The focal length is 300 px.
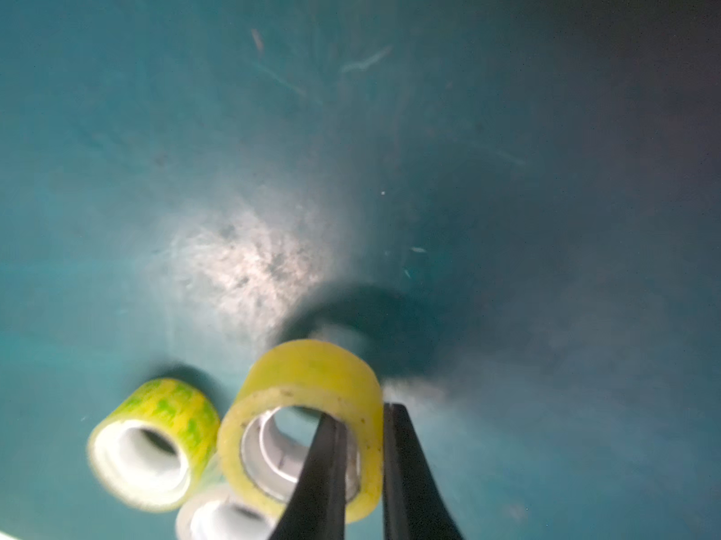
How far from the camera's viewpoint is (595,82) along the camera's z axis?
0.266ft

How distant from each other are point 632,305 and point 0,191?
0.210 metres

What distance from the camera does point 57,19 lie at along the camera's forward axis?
0.082 m

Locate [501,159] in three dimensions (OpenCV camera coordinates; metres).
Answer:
(0.040, -0.030, 0.087)

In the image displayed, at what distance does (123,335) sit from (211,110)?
0.084 m

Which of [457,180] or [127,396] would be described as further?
[127,396]

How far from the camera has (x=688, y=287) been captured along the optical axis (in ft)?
0.313

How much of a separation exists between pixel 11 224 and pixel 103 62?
0.065m

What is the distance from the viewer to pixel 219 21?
0.081 m

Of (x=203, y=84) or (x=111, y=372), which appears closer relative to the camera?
(x=203, y=84)

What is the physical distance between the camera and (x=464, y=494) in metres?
0.122

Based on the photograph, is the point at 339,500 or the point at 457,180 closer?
the point at 339,500

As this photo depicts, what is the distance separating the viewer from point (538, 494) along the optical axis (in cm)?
12.0

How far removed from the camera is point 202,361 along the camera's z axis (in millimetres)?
112

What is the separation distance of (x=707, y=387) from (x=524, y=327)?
63 mm

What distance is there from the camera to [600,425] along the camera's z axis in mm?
110

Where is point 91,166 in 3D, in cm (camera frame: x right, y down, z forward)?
(-8.7, -3.1, 9.4)
